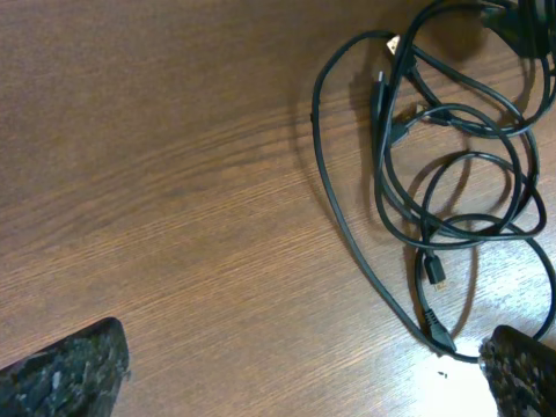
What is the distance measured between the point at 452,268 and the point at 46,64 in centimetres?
35.1

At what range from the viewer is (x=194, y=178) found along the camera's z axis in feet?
0.948

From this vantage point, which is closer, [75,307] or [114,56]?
[75,307]

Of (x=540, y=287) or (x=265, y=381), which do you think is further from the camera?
(x=540, y=287)

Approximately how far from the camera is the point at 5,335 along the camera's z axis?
0.851 ft

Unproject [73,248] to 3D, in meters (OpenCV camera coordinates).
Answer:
(-0.139, 0.027, 0.272)

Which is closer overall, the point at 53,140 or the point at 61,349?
the point at 61,349

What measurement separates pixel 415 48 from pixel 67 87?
28.4 centimetres

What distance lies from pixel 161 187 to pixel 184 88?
0.078 meters

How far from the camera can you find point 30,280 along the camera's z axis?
0.266m

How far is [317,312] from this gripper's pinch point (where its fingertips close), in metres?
0.201

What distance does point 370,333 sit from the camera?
0.293 m

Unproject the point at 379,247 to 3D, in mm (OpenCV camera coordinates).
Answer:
(84, 32, 303)

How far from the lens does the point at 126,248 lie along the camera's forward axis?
0.907ft

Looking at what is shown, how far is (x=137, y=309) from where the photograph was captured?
0.893ft

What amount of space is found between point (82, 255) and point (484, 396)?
0.334m

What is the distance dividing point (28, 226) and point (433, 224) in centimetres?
29.8

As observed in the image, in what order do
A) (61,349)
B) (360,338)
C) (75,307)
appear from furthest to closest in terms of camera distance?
(360,338)
(75,307)
(61,349)

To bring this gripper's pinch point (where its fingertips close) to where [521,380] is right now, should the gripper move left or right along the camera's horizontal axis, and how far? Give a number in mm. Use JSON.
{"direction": "right", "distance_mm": 46}

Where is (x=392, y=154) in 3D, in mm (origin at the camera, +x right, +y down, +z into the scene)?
(98, -46, 315)

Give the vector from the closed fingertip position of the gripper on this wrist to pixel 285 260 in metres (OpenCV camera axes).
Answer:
(-0.002, 0.006, 0.196)

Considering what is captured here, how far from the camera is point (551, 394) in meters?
0.069

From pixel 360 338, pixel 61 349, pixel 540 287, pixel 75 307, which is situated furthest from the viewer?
pixel 540 287

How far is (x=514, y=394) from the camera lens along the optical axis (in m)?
0.081

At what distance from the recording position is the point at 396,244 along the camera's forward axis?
0.305 m

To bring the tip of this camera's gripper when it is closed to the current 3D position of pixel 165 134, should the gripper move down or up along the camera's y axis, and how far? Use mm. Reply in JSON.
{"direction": "up", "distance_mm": 89}

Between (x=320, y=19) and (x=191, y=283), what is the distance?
24.2 cm
